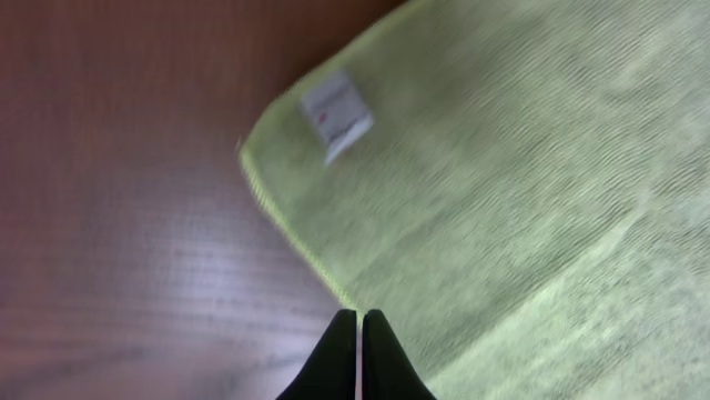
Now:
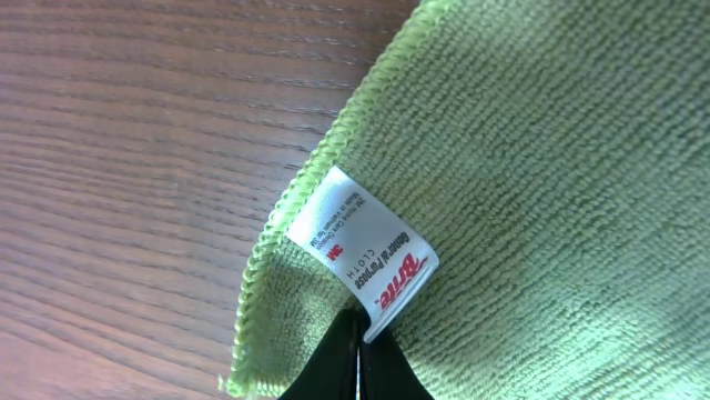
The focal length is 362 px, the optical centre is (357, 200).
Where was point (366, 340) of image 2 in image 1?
on the gripper
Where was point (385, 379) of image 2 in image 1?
on the gripper
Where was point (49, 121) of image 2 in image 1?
out of view
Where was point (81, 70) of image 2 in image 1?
out of view
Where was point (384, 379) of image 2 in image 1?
on the gripper
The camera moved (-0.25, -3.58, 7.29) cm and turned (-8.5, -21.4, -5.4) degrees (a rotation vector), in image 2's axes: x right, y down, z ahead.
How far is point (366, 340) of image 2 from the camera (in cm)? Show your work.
In image 1: it moves with the camera, so can't triangulate
Depth ≈ 7.6 cm
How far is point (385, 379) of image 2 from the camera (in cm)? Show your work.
In image 1: it moves with the camera, so can't triangulate
Depth ≈ 6.0 cm
